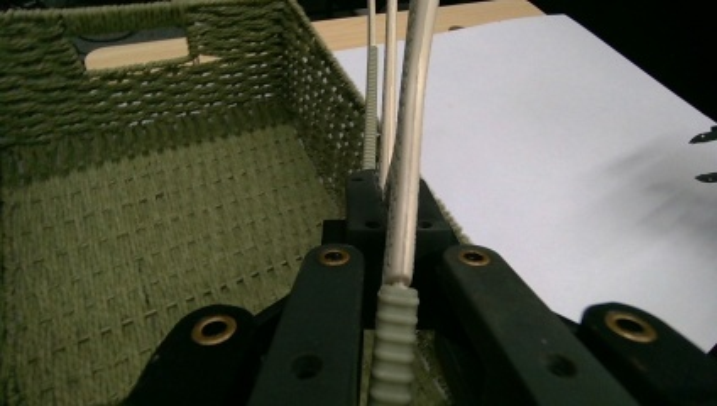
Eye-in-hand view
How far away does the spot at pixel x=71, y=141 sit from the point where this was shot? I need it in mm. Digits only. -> 330
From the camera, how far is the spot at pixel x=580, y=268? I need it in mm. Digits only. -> 365
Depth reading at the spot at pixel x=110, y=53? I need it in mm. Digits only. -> 410
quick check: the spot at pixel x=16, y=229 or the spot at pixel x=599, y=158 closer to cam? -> spot at pixel x=16, y=229
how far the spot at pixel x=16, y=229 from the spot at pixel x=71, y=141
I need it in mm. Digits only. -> 92
